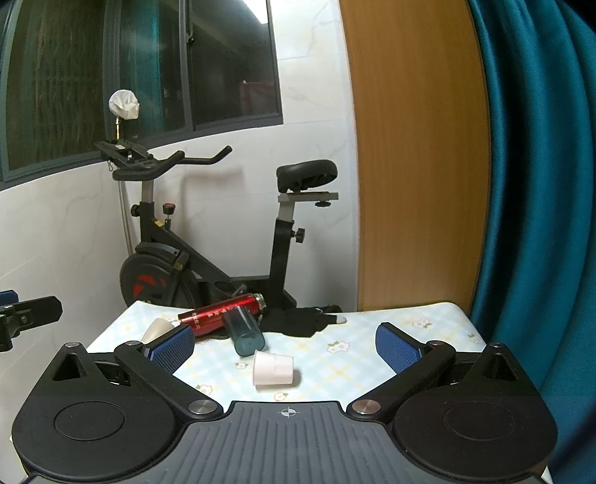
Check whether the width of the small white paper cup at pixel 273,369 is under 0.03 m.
no
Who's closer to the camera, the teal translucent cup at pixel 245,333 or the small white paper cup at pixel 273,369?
Closer: the small white paper cup
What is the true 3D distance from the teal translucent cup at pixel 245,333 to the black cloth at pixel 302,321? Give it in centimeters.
Just about 15.3 cm.
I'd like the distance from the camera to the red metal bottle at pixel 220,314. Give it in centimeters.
The red metal bottle at pixel 220,314 sits about 57.8 cm away.
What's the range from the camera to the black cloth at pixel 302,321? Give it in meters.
Looks like 0.609 m.
